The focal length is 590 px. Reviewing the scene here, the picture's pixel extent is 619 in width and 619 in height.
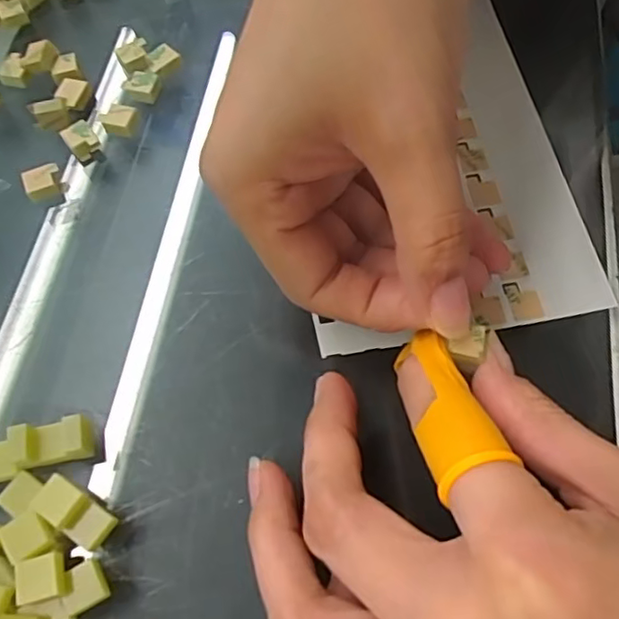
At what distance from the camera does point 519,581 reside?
10.2 cm

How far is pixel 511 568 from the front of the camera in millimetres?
104

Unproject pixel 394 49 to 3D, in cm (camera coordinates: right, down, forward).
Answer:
(1.8, -5.6, 12.8)

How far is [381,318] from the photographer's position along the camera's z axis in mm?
160

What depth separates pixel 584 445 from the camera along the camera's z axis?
0.463ft

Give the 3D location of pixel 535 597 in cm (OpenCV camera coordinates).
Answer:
(3.9, 4.9, 10.1)

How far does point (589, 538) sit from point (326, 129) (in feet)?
0.329

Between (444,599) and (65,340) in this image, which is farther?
(65,340)

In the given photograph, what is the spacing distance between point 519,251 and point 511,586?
0.117 m

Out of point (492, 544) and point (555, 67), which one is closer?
point (492, 544)

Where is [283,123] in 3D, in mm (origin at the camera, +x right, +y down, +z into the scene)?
(-6, -42, 133)

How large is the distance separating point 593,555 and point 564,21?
0.847ft

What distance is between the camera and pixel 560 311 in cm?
18.2

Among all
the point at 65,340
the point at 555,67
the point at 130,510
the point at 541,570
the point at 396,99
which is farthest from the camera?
the point at 65,340

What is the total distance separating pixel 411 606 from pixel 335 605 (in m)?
0.021

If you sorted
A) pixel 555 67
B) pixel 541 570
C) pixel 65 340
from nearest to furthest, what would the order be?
pixel 541 570, pixel 555 67, pixel 65 340

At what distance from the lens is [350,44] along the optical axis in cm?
12.8

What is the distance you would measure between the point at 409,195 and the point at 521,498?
0.071 m

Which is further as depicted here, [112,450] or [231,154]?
[112,450]

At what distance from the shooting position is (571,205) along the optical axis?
201mm

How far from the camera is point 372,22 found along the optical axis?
0.127 meters

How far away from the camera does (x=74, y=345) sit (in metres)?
0.890

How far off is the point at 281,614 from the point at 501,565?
50mm
